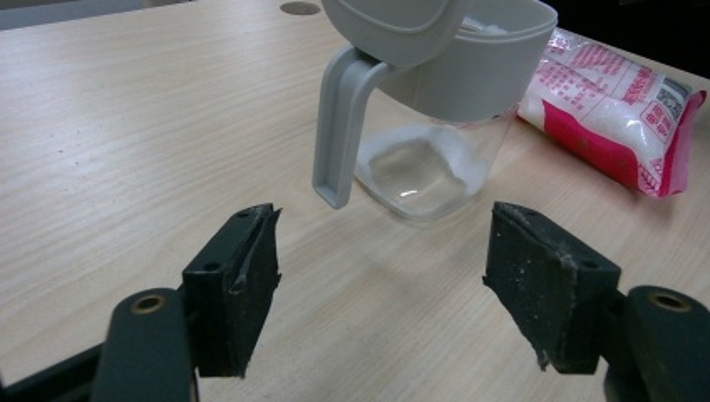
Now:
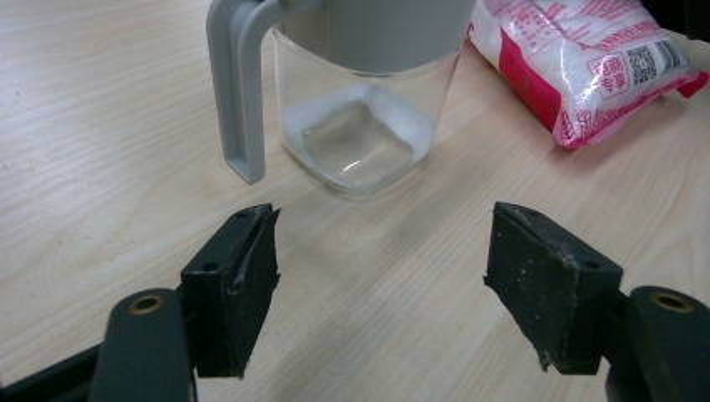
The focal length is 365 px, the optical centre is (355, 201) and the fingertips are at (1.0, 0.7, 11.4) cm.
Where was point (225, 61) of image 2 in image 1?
[330, 105]
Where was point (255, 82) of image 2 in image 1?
[358, 127]
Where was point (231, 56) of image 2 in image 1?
[338, 103]
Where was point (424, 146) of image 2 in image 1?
[477, 182]
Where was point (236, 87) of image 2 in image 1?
[339, 129]
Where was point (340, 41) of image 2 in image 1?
[427, 94]
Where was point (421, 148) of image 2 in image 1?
[474, 183]
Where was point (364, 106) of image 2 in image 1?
[425, 143]
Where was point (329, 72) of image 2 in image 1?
[406, 116]
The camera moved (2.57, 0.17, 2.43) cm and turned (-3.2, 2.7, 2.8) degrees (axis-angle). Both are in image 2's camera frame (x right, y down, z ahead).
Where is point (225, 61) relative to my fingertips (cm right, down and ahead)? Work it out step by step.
In image 1: (330, 105)
Lens distortion: small
Corrected for the turn = (330, 105) rotated by (3.2, -2.7, -2.8) degrees = (307, 84)
Shift in x = 307 - 225 = 82 px
Pixels from centre = 307 - 355 = -48 px
Depth = (focal length * move right - pixels from centre * move ahead) / shift = (365 * 2.57 - (-48) * 2.43) / 82 = (938.05 - (-116.64)) / 82 = 1054.69 / 82 = 12.9 cm
Right of the camera = (x - centre x) * depth / focal length = (225 - 355) * 12.9 / 365 = -4.6 cm
Down from the camera = (y - centre y) * depth / focal length = (61 - 201) * 12.9 / 365 = -4.9 cm
Offset = (right, down, depth) - fingertips = (-4.6, -4.9, 12.9) - (1.0, 0.7, 11.4) = (-5.6, -5.6, 1.5) cm
Would closing now pinch that exact spot? no
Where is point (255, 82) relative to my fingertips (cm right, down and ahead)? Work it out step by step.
In image 1: (358, 127)
Lens distortion: small
Corrected for the turn = (358, 127) rotated by (3.2, -2.7, -2.8) degrees = (337, 106)
Shift in x = 337 - 255 = 82 px
Pixels from centre = 337 - 355 = -18 px
Depth = (focal length * move right - pixels from centre * move ahead) / shift = (365 * 2.57 - (-18) * 2.43) / 82 = (938.05 - (-43.74)) / 82 = 981.79 / 82 = 12.0 cm
Right of the camera = (x - centre x) * depth / focal length = (255 - 355) * 12.0 / 365 = -3.3 cm
Down from the camera = (y - centre y) * depth / focal length = (82 - 201) * 12.0 / 365 = -3.9 cm
Offset = (right, down, depth) - fingertips = (-3.3, -3.9, 12.0) - (1.0, 0.7, 11.4) = (-4.3, -4.6, 0.6) cm
Would closing now pinch that exact spot? no
